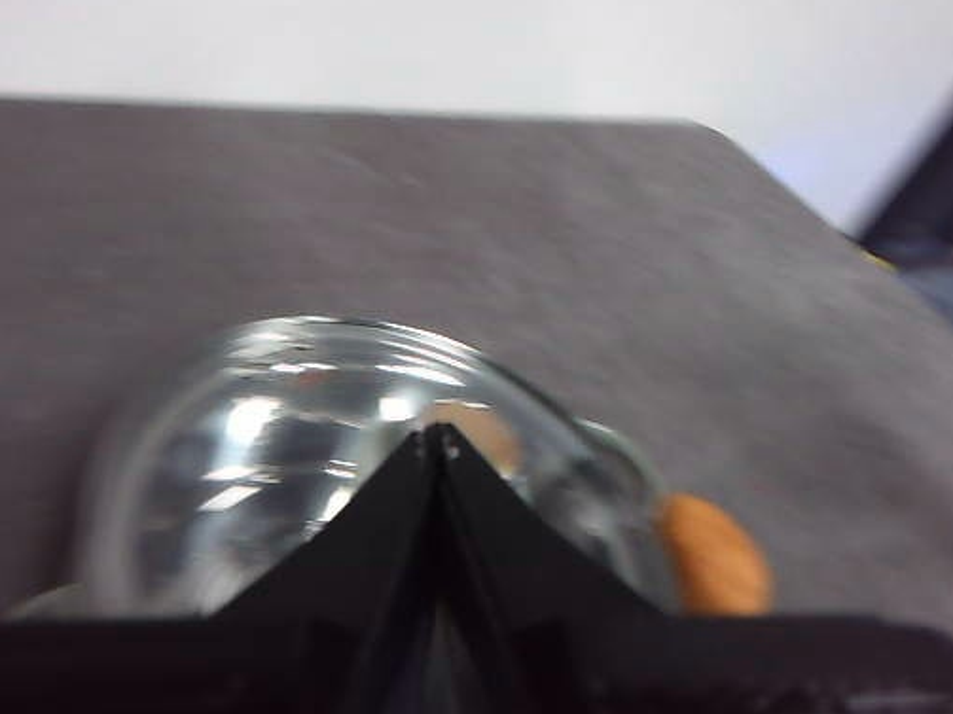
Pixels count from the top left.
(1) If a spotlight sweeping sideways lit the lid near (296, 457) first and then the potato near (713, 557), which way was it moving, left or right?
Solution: Right
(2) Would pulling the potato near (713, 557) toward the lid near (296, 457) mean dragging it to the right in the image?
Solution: No
